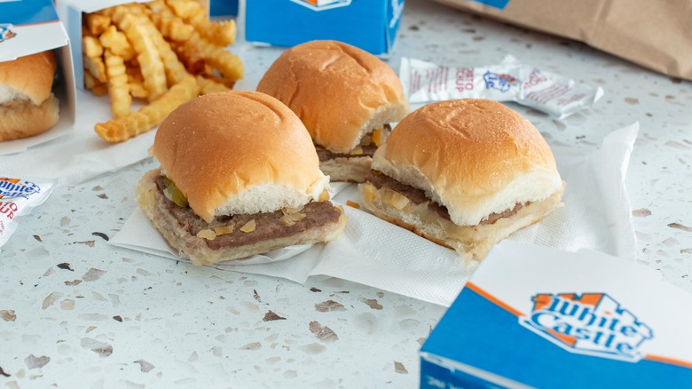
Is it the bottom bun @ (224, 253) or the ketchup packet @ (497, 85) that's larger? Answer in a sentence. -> In actual size, the bigger of the ketchup packet @ (497, 85) and the bottom bun @ (224, 253) is the ketchup packet.
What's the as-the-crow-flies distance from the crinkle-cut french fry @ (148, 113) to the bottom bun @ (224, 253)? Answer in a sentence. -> The 3D distance between the crinkle-cut french fry @ (148, 113) and the bottom bun @ (224, 253) comes to 10.1 centimetres.
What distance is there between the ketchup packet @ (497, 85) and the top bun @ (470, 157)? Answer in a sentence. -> The ketchup packet @ (497, 85) and the top bun @ (470, 157) sit about 13.1 centimetres from each other.
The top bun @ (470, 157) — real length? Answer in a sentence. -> Along its longest axis, the top bun @ (470, 157) measures 6.2 centimetres.
